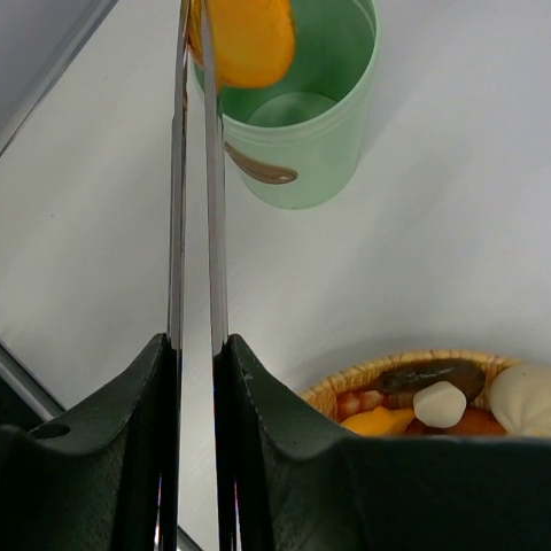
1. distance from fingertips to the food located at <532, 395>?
About 0.249m
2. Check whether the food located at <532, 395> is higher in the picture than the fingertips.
No
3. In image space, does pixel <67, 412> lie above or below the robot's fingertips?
Below
